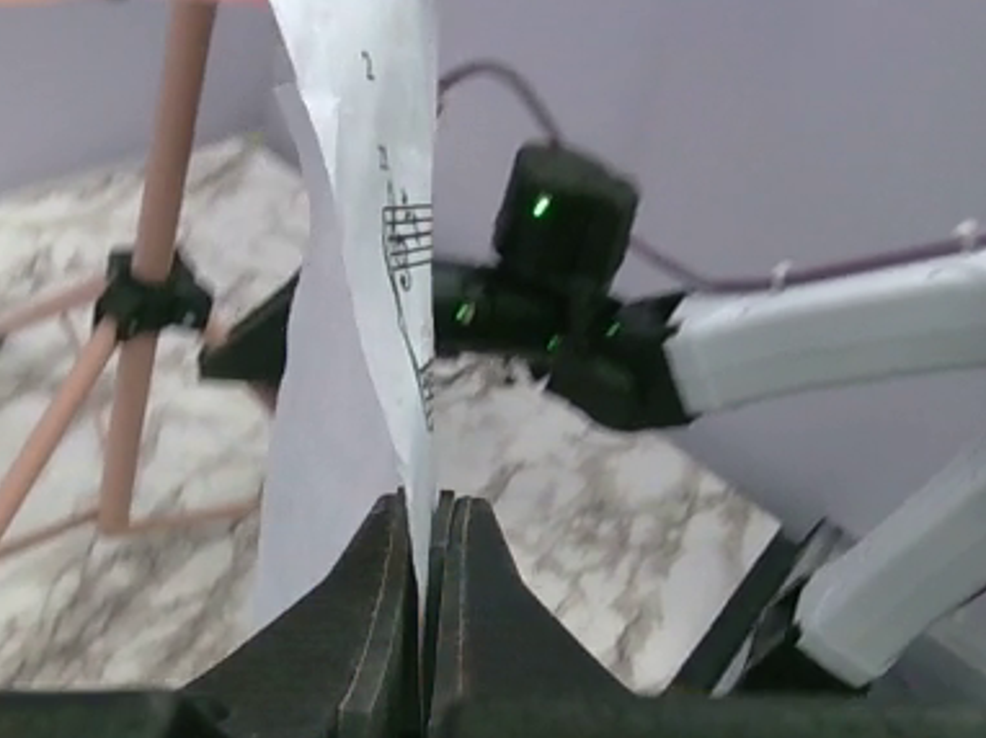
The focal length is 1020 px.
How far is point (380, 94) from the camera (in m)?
0.120
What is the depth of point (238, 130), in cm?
113.5
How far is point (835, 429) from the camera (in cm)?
91.3
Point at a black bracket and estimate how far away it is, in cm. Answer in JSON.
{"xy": [145, 308], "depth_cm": 51.4}
